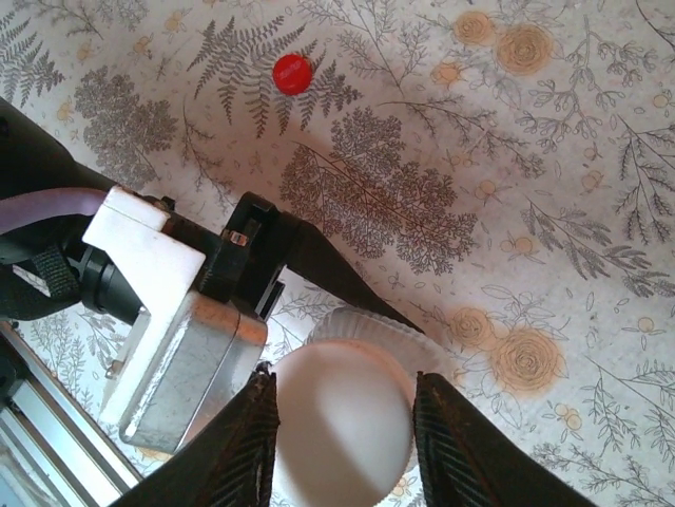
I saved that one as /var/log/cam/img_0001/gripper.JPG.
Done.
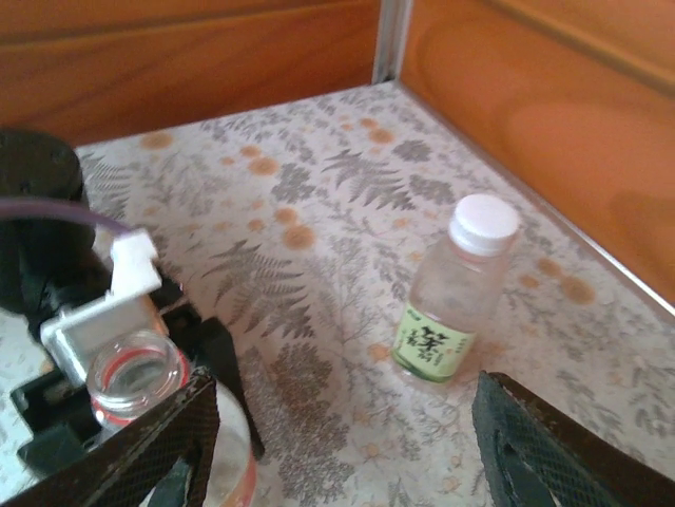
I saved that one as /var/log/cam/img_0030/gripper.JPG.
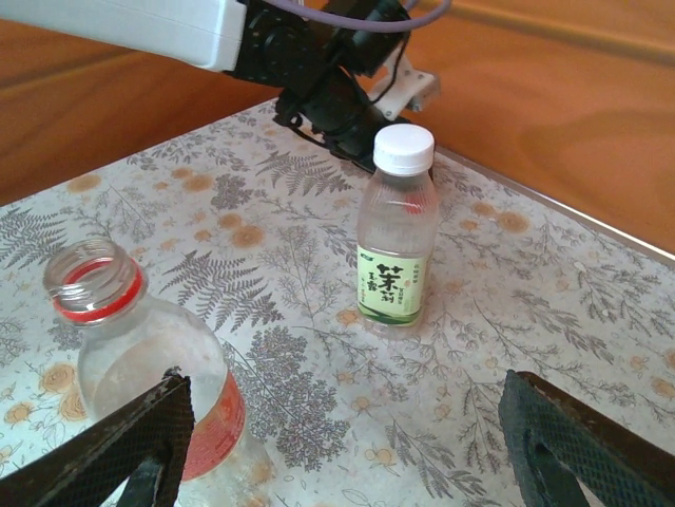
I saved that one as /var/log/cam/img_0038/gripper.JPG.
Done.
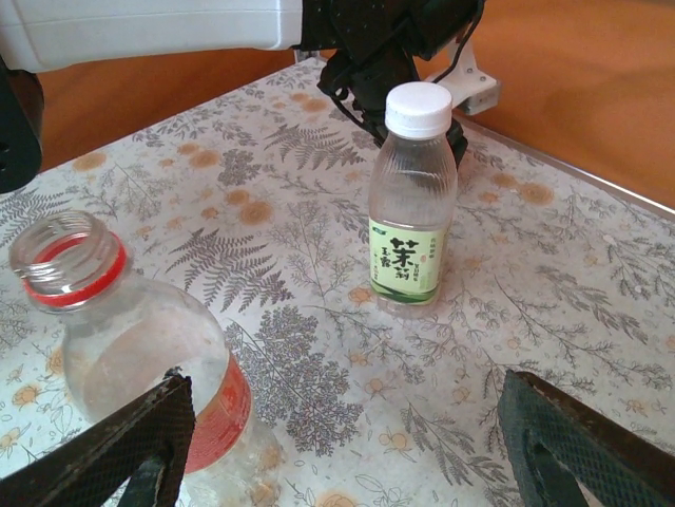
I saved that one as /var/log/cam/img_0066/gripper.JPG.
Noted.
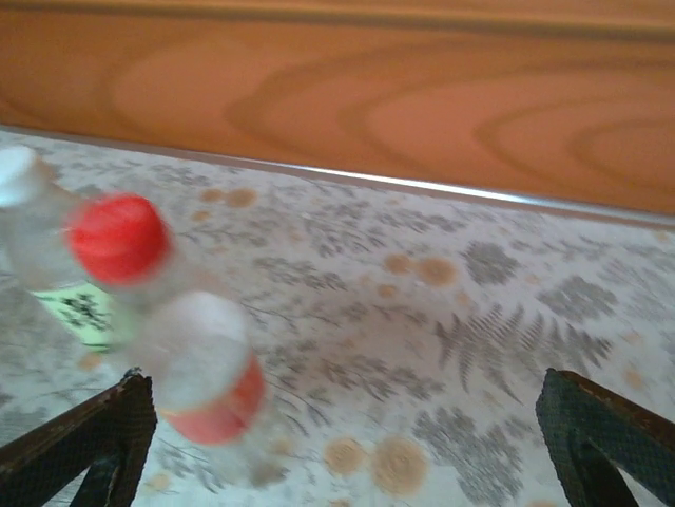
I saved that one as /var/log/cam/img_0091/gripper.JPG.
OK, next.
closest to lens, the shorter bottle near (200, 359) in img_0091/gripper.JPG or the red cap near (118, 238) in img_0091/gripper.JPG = the red cap
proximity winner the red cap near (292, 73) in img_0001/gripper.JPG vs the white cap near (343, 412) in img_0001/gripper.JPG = the white cap
